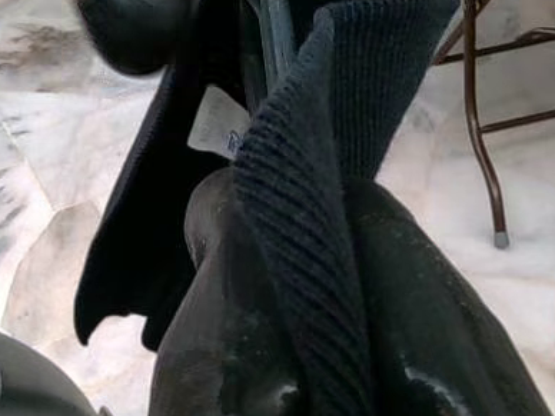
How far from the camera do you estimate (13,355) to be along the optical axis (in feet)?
1.111

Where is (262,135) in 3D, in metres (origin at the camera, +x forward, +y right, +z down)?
(0.065, -0.002, -0.008)

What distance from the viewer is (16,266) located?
3.875ft

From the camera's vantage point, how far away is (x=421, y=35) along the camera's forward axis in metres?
0.094

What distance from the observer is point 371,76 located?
0.094 m

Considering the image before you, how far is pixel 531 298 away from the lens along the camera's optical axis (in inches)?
42.20

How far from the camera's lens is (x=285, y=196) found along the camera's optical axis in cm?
6.2

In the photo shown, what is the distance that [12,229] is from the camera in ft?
4.194

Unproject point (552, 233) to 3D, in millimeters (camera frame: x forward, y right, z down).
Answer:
(1196, 552, 53)

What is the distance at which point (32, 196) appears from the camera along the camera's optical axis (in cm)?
136.8

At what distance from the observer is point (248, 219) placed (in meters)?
0.064

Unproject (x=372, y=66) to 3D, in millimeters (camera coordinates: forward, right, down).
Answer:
(93, 15, -22)
